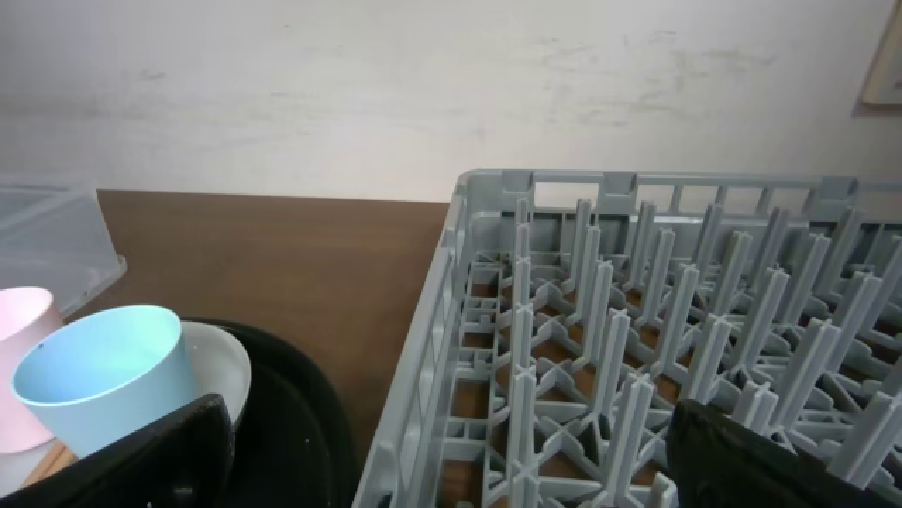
how much left or right till im lined up with the blue cup at pixel [104, 376]
Give it in centimetres.
20.2 cm to the left
Ignoring left-right and up-down, how far ahead of the fingers along the tool axis is the blue cup at pixel [104, 376], in centimetres?
around 13.8 cm
gap between jaw tips and the pink cup at pixel [30, 315], in centimetres?
around 32.7 cm
